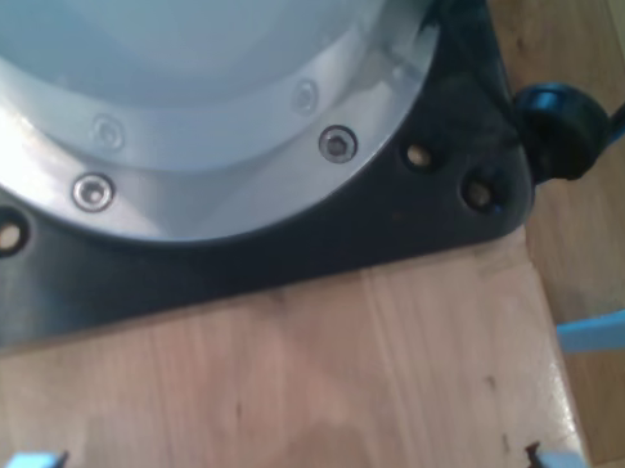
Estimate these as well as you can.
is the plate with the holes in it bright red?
no, the plate with the holes is black.
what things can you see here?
round metal base, screws, black plate, black knob-like part, wooden surface, something blue
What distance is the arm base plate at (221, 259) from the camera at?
16.7 centimeters.
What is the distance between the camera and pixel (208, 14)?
8.1 centimeters.
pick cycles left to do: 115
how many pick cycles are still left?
115 pick cycles
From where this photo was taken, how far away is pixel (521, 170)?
19.0 centimeters.
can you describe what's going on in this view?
a round silvery metal base with screws around its rim sits on a black plate with holes near its corner. the plate rests on a light wooden surface, with a black knob-like part at its side. there's a bit of blue off to the right and wood flooring or another wooden surface beyond the edge.
